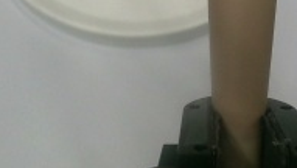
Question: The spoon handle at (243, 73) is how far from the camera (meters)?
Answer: Around 0.080 meters.

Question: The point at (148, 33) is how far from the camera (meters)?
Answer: Around 0.222 meters.

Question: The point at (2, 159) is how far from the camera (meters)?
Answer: Around 0.204 meters.

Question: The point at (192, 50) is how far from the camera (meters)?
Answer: Around 0.227 meters.

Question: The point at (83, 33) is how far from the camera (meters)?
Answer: Around 0.230 meters.

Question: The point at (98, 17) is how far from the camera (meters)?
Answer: Around 0.230 meters.

